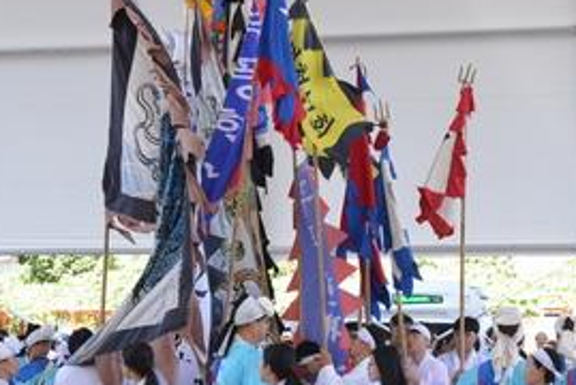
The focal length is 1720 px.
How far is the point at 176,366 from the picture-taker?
12345 mm

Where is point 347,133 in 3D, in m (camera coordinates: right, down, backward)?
(0.45, -0.44, -12.97)

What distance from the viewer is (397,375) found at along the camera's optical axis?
963 cm

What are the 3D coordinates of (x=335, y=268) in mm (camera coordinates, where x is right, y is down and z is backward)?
(361, 584, -13228)

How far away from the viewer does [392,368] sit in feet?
31.7

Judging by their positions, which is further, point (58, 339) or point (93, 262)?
point (93, 262)

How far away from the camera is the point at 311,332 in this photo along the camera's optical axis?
12195 mm

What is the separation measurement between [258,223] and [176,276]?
1735 mm

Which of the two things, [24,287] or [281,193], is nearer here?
[281,193]

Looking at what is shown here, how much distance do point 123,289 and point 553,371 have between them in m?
17.4

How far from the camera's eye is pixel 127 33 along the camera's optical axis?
1293cm

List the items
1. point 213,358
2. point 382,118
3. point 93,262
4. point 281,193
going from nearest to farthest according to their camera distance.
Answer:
point 213,358, point 382,118, point 281,193, point 93,262

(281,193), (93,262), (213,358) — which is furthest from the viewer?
(93,262)

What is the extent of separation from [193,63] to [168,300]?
2.42 metres

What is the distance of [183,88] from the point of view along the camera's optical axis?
12888mm

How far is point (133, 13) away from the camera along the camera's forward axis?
42.1 ft

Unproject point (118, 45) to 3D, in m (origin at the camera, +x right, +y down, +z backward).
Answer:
(-1.27, -1.10, -12.93)

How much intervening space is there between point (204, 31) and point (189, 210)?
1841 millimetres

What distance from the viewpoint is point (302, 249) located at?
12.6 metres

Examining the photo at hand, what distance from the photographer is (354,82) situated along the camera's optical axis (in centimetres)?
1772

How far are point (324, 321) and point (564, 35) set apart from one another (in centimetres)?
803

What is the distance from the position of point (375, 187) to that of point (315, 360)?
14.3 ft
